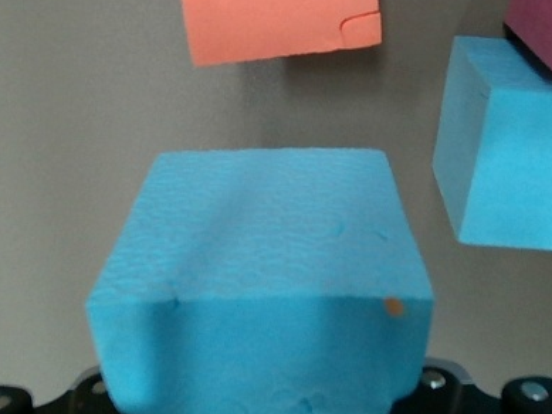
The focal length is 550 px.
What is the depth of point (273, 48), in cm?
16.8
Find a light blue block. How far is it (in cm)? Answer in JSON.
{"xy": [260, 306], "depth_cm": 9.2}
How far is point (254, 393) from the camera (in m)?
0.100
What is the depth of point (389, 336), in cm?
9.6
